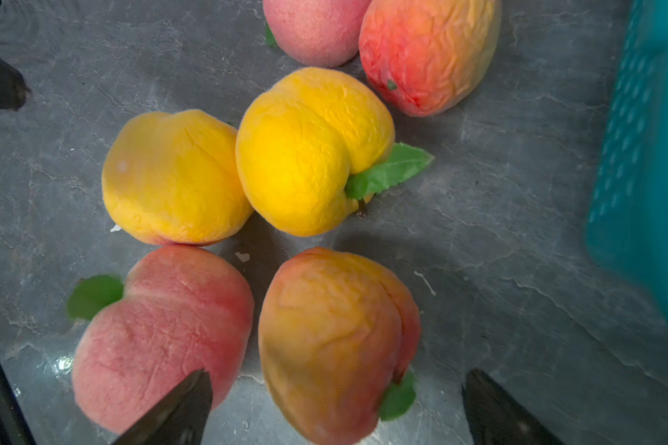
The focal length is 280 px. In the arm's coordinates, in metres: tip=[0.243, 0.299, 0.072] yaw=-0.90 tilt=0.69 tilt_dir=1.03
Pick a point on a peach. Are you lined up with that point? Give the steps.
Peach: at (178, 326)
Going straight down, the gripper lands at: (339, 353)
Gap right in the picture ≈ -0.072 m
Gap up in the picture ≈ 0.002 m
Picture right, in the arm's axes = (cos(yaw), sin(yaw)) = (cos(-0.90), sin(-0.90)) = (0.622, -0.783)
Picture up, in the arm's axes = (-sin(yaw), cos(yaw)) = (0.783, 0.622)
Move = gap right * picture right + gap up * picture up = -0.072 * (0.622, -0.783) + 0.002 * (0.783, 0.622) = (-0.043, 0.058) m
Target = tip + move = (0.243, 0.299) + (-0.043, 0.058) = (0.200, 0.357) m
Distance to move = sqrt((-0.043)^2 + 0.058^2) = 0.072 m
Lined up (within 0.02 m)? 0.072 >= 0.02, so no
